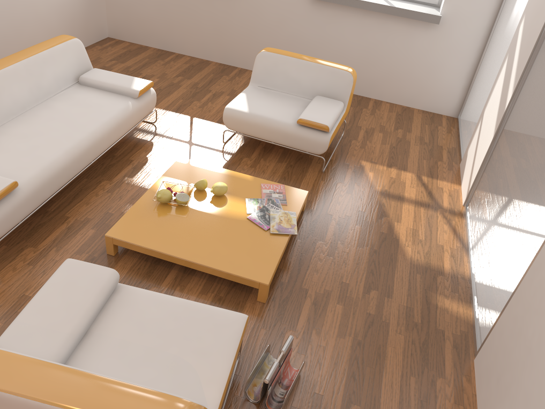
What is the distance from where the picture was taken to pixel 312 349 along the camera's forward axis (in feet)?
8.11

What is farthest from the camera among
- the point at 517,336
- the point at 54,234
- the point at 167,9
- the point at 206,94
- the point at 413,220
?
the point at 167,9

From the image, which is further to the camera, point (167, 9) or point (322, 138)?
point (167, 9)

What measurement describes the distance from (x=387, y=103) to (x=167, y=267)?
11.4ft

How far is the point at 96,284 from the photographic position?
6.84 ft

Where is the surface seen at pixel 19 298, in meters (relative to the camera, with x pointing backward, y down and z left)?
(-2.50, 0.50, 1.33)

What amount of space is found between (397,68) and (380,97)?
0.38 m

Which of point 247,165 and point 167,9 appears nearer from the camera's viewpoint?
point 247,165

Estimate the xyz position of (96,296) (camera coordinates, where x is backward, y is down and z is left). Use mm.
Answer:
(-2037, 393, 753)

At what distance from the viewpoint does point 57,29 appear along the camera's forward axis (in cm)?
500

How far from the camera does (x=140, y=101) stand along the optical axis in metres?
3.84

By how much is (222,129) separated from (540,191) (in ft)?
8.92

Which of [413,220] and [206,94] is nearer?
[413,220]

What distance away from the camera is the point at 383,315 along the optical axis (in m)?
2.72

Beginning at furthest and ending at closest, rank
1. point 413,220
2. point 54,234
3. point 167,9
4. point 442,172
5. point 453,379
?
point 167,9 > point 442,172 > point 413,220 > point 54,234 > point 453,379

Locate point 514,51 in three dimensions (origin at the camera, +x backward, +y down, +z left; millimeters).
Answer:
(-3513, -1134, -1789)

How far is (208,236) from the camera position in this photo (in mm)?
2859

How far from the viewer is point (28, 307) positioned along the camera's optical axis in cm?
194

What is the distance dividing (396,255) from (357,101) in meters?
2.54

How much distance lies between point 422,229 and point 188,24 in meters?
3.69

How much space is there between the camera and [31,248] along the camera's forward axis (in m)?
2.80

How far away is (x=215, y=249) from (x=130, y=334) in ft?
2.89

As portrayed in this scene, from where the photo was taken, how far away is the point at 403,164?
13.8 feet
